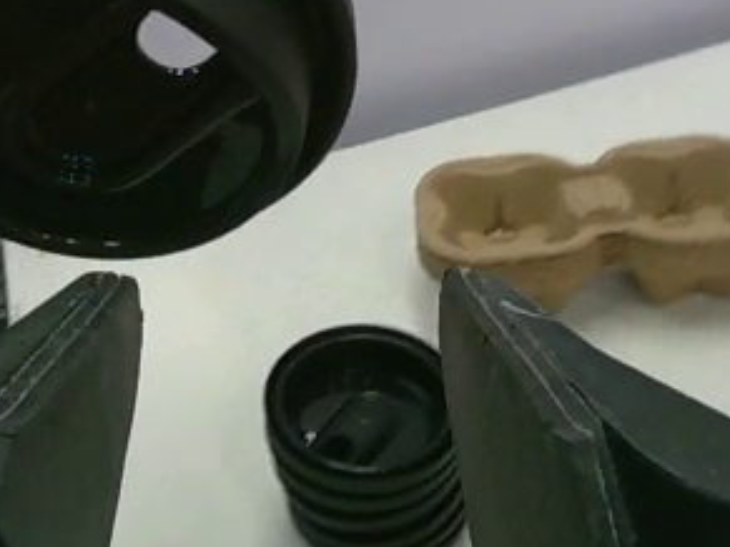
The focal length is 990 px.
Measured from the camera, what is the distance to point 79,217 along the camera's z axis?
173mm

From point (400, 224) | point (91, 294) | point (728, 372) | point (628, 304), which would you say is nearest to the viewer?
point (91, 294)

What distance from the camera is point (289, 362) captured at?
0.464 m

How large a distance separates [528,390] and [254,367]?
0.505m

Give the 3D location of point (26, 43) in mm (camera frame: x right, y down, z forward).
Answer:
(-53, -36, 149)

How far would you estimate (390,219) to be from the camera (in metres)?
0.714

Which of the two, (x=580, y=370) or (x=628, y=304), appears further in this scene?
(x=628, y=304)

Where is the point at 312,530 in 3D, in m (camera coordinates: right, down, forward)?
(-0.024, 0.112, 0.453)

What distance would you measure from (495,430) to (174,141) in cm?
7.1

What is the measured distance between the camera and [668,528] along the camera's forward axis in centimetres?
6.9

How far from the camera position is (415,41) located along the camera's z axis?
2.656 feet

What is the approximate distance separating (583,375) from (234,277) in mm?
580

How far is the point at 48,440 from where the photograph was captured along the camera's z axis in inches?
4.01

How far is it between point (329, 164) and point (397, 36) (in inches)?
4.81

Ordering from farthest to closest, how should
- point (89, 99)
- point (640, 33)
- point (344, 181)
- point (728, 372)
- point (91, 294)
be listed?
point (640, 33), point (344, 181), point (728, 372), point (89, 99), point (91, 294)

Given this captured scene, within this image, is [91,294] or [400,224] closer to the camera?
[91,294]

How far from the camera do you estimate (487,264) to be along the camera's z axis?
55.5 centimetres

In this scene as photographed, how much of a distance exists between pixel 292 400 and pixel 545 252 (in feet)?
0.591

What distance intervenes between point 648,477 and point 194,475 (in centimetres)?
48.2

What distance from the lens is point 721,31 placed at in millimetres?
909

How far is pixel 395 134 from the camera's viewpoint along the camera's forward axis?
33.40 inches

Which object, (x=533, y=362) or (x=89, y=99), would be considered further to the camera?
(x=89, y=99)

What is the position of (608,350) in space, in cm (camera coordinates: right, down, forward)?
(13.8, 4.2, 58.6)
